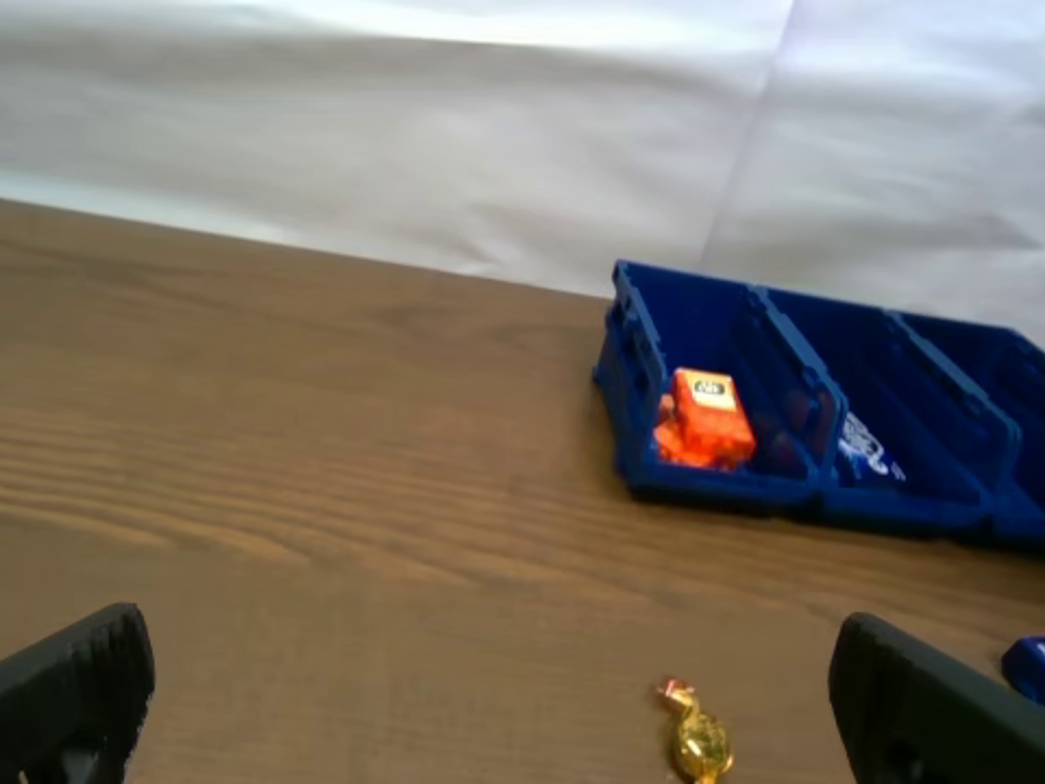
If a level laser beam moves downward across the image from its top, which of the gold candy at <702, 750> or the orange candy at <702, 432> does it cross first?
The orange candy
Trimming the image from the top edge downward, which of the gold candy at <702, 750> or the orange candy at <702, 432> stays visible longer?
The gold candy
Suppose you skip the gold candy at <702, 750> except when it is farther from the camera than the orange candy at <702, 432>. Do you skip the gold candy at <702, 750>?
Yes
A crop window starts centred on the image; to move it farther from the orange candy at <702, 432>, should it slide right or left?
Left
Does moving the gold candy at <702, 750> to the image centre require increasing its x-coordinate?
No
Judging sizes from this photo as if everything were the same distance away, would you overestimate or underestimate the size of the orange candy at <702, 432> relative to the gold candy at <702, 750>?
Underestimate
